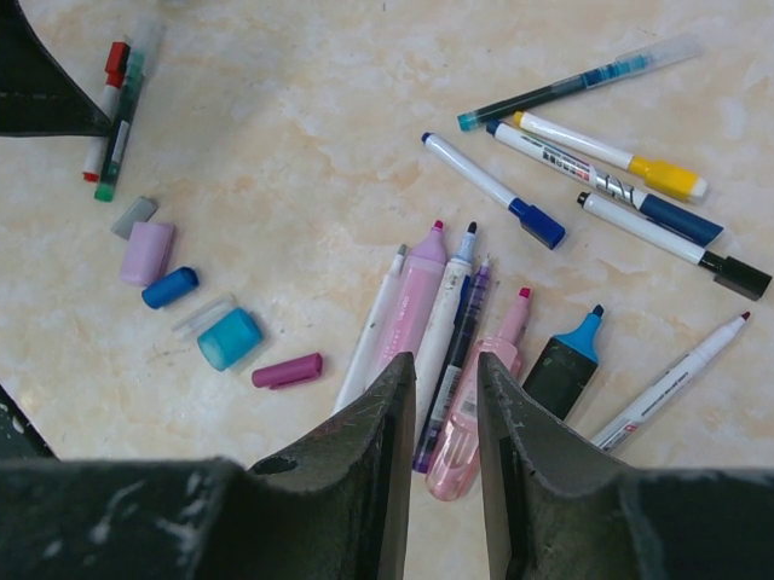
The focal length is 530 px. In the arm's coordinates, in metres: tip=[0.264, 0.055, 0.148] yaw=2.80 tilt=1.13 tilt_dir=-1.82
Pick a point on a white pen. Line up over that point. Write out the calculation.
White pen: at (633, 417)
Where the gripper would land: (499, 395)
Offset right in the picture ≈ 0.067 m
Offset up in the picture ≈ -0.012 m
Picture right, in the arm's axes = (cos(yaw), sin(yaw)) = (cos(2.80), sin(2.80)) = (-0.942, 0.335)
Picture up, in the arm's axes = (-sin(yaw), cos(yaw)) = (-0.335, -0.942)
Move = offset right · picture right + offset up · picture up = 0.067 · (-0.942, 0.335) + (-0.012) · (-0.335, -0.942) = (-0.059, 0.034) m
Goal = tip + move = (0.264, 0.055) + (-0.059, 0.034) = (0.205, 0.089) m
Distance to move = √((-0.059)² + 0.034²) = 0.068 m
Already lined up (within 0.02 m)? 0.068 ≥ 0.02, so no
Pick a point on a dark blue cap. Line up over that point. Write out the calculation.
Dark blue cap: at (541, 226)
Where the gripper would land: (499, 395)
Offset right in the picture ≈ 0.026 m
Offset up in the picture ≈ 0.089 m
Picture right, in the arm's axes = (cos(yaw), sin(yaw)) = (cos(2.80), sin(2.80)) = (-0.942, 0.335)
Picture up, in the arm's axes = (-sin(yaw), cos(yaw)) = (-0.335, -0.942)
Move = offset right · picture right + offset up · picture up = 0.026 · (-0.942, 0.335) + 0.089 · (-0.335, -0.942) = (-0.054, -0.075) m
Goal = tip + move = (0.264, 0.055) + (-0.054, -0.075) = (0.210, -0.020) m
Distance to move = √((-0.054)² + (-0.075)²) = 0.092 m
Already lined up (within 0.02 m)? 0.092 ≥ 0.02, so no
